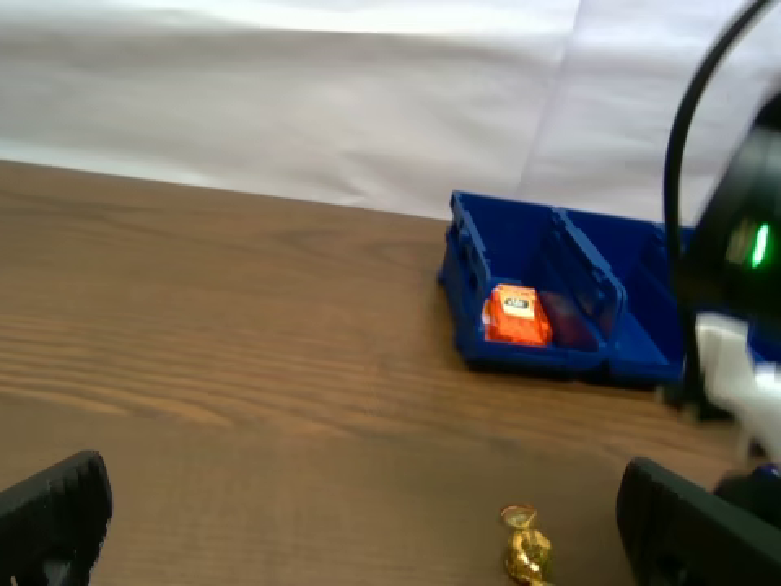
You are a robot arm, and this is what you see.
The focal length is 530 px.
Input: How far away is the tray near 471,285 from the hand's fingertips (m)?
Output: 0.344
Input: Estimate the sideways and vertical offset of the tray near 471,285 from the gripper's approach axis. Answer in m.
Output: 0.085 right / 0.107 down
